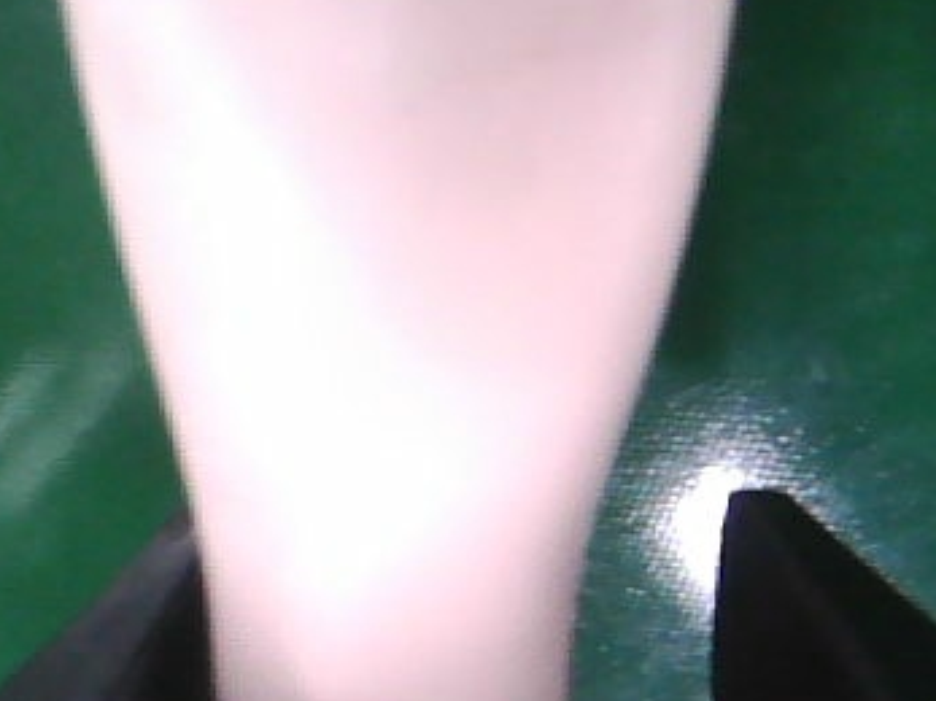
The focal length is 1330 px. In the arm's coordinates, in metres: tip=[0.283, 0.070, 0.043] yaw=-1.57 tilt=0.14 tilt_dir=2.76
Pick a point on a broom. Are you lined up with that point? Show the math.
Broom: pixel (389, 66)
Spot straight below the gripper: (473, 595)
Error right in the picture ~ -0.005 m
Error up in the picture ~ 0.057 m
Picture right, in the arm's axes = (cos(yaw), sin(yaw)) = (cos(-1.57), sin(-1.57)) = (0.001, -1.000)
Picture up, in the arm's axes = (-sin(yaw), cos(yaw)) = (1.000, 0.001)
Move = error right * picture right + error up * picture up = -0.005 * (0.001, -1.000) + 0.057 * (1.000, 0.001) = (0.057, 0.005) m
New position = tip + move = (0.283, 0.070) + (0.057, 0.005) = (0.340, 0.075) m
Length of the move = sqrt(0.057**2 + 0.005**2) = 0.057 m
Lined up (within 0.02 m)? 0.057 >= 0.02, so no
